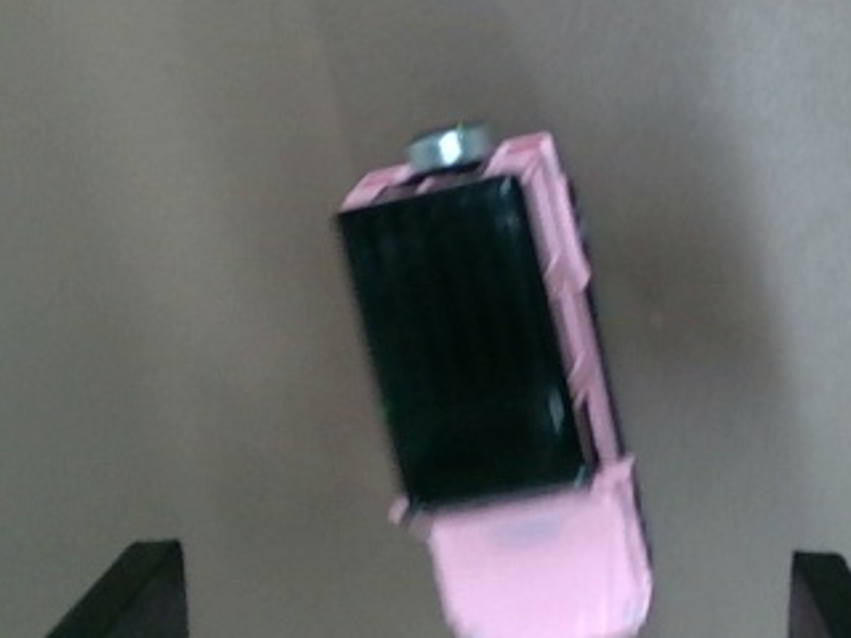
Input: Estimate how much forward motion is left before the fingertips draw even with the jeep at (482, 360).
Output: The approach depth from the fingertips to the jeep at (482, 360) is about 3.6 centimetres.
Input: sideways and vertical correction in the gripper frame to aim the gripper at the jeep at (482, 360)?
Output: The alignment correction needed for the jeep at (482, 360) in the gripper frame is 0.5 centimetres to the left and 2.5 centimetres up.
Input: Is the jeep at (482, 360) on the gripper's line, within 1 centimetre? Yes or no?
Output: No
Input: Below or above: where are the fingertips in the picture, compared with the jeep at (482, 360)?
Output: The fingertips appear below the jeep at (482, 360) in the picture.
